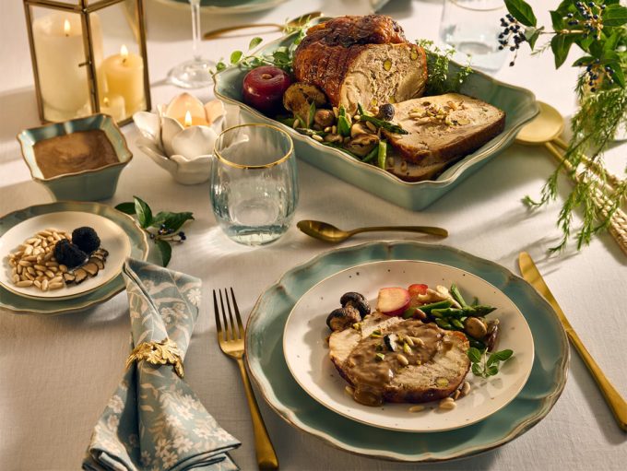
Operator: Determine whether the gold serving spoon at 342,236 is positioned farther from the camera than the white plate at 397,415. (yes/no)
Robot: yes
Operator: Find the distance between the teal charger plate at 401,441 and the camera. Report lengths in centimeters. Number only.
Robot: 91.7
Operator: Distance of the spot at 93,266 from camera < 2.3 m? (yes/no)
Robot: yes
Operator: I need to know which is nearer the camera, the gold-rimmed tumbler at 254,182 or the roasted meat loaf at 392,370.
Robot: roasted meat loaf
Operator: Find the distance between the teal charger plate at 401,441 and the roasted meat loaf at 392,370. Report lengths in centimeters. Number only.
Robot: 5.9
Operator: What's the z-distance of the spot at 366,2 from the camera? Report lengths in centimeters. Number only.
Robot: 162.1
